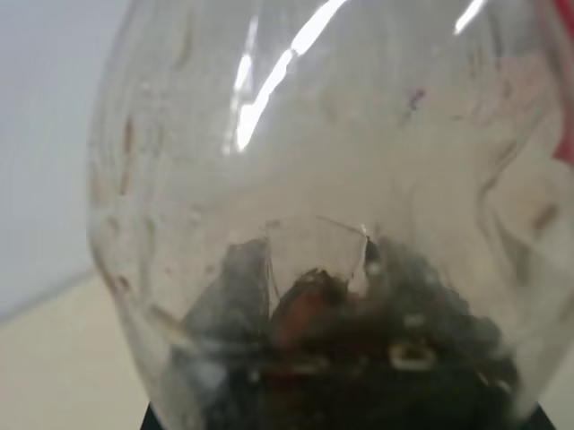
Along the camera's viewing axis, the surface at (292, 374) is 2 in out.
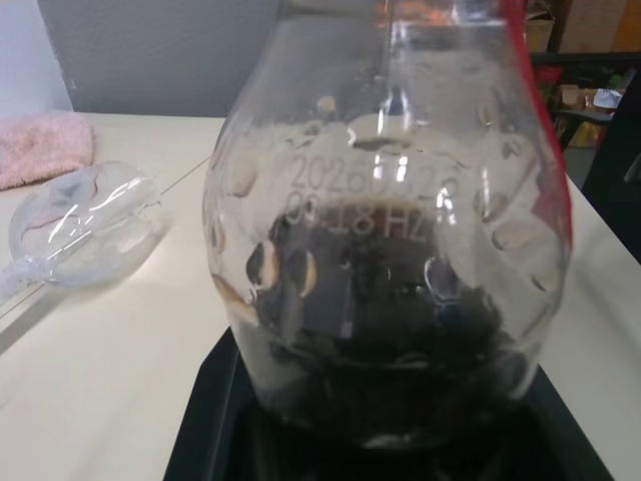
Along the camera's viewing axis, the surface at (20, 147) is 19 in out.
